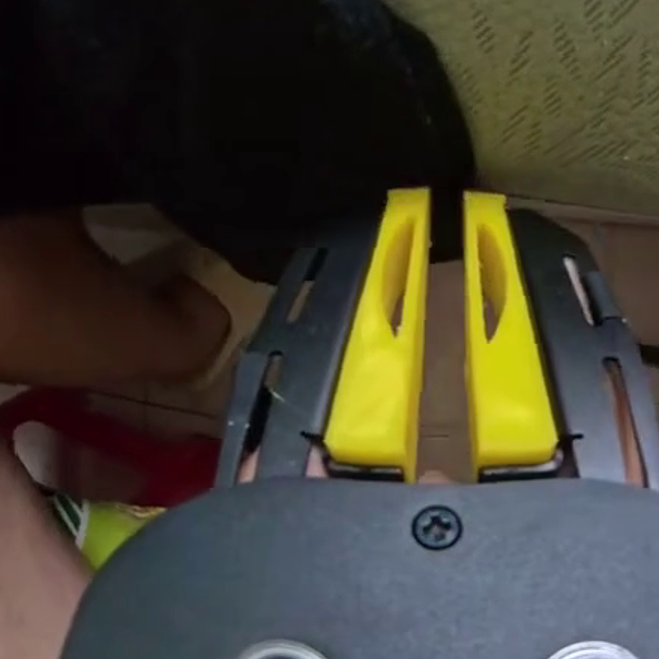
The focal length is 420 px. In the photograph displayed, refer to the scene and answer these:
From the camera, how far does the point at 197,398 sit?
634 millimetres

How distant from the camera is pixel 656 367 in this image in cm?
56.6

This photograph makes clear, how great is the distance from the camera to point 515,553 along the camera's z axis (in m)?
0.05

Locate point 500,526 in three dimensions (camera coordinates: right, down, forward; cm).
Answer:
(2.0, 2.7, 5.0)

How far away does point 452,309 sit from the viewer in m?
0.60

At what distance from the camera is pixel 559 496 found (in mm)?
50

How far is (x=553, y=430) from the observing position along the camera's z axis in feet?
0.21

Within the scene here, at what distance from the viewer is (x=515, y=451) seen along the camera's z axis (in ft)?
0.21

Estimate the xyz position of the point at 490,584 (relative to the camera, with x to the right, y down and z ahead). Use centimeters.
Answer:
(1.7, 3.3, 4.6)

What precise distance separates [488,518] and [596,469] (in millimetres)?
21

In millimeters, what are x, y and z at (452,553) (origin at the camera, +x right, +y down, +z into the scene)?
(13, 29, 50)

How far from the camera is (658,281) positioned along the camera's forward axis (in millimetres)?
573

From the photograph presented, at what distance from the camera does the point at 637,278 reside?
1.885ft
